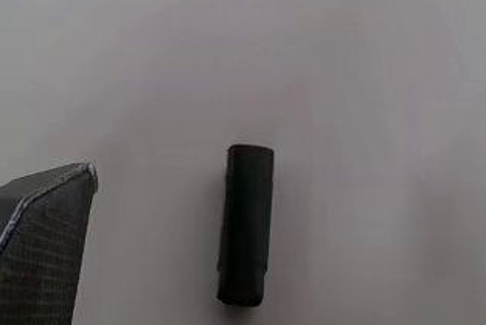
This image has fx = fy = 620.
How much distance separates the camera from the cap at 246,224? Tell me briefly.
Maybe 0.125 m.
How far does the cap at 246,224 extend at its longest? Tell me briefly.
0.034 m or so.
